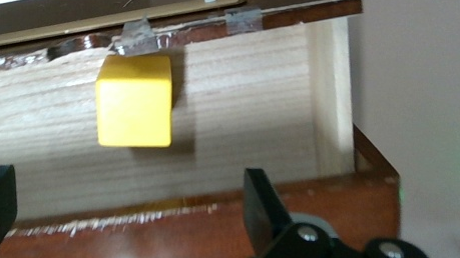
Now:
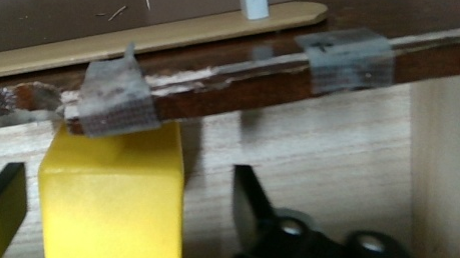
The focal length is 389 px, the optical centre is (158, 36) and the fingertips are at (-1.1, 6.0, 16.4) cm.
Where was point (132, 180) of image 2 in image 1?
[145, 85]
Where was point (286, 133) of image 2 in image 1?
[234, 71]
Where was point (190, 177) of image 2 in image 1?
[178, 99]
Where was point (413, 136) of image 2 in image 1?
[310, 73]
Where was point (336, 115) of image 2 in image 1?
[263, 60]
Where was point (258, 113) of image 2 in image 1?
[217, 58]
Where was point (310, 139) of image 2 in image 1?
[249, 75]
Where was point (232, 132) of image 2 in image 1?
[202, 71]
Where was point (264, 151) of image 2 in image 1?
[221, 83]
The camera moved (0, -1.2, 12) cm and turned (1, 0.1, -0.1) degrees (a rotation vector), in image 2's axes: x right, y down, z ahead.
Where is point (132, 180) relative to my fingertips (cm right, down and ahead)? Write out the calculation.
In image 1: (145, 85)
Lens distortion: small
With the camera's turn undone = (145, 85) rotated by (-1, -0.1, 0.1) degrees = (144, 92)
Disparity in y = 92 - 180 = -88 px
Pixels from centre = 92 - 36 = 56 px
Depth = (focal length * move down - pixels from centre * move ahead) / disparity = (389 * (-1.2) - 56 * 12) / (-88) = (-466.8 - 672) / (-88) = -1138.8 / (-88) = 12.9 cm
Right of the camera = (x - centre x) * depth / focal length = (132 - 158) * 12.9 / 389 = -0.9 cm
Down from the camera = (y - centre y) * depth / focal length = (180 - 36) * 12.9 / 389 = 4.8 cm
Offset = (right, down, depth) - fingertips = (-0.9, 4.8, 12.9) - (-1.1, 6.0, 16.4) = (0.2, -1.2, -3.5) cm
Between the fingers? maybe
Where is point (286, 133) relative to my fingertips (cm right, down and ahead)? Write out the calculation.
In image 1: (234, 71)
Lens distortion: small
With the camera's turn undone = (234, 71) rotated by (-1, -0.1, 0.1) degrees = (233, 78)
Disparity in y = 78 - 133 = -55 px
Pixels from centre = 78 - 36 = 42 px
Depth = (focal length * move down - pixels from centre * move ahead) / disparity = (389 * (-1.2) - 42 * 12) / (-55) = (-466.8 - 504) / (-55) = -970.8 / (-55) = 17.7 cm
Right of the camera = (x - centre x) * depth / focal length = (286 - 158) * 17.7 / 389 = 5.8 cm
Down from the camera = (y - centre y) * depth / focal length = (133 - 36) * 17.7 / 389 = 4.4 cm
Offset = (right, down, depth) - fingertips = (5.8, 4.4, 17.7) - (-1.1, 6.0, 16.4) = (6.9, -1.6, 1.3) cm
Between the fingers? no
